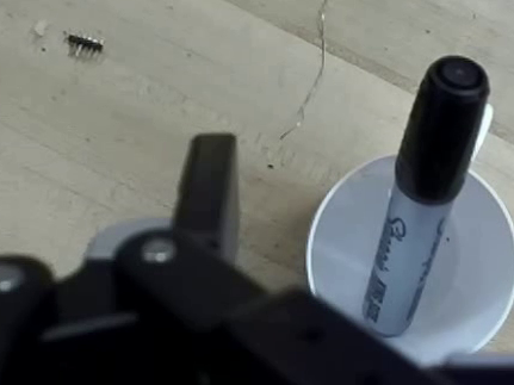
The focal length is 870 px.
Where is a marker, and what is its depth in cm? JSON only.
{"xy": [441, 132], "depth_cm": 26.0}
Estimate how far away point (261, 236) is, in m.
0.372
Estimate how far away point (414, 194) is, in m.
0.284
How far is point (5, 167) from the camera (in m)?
0.370
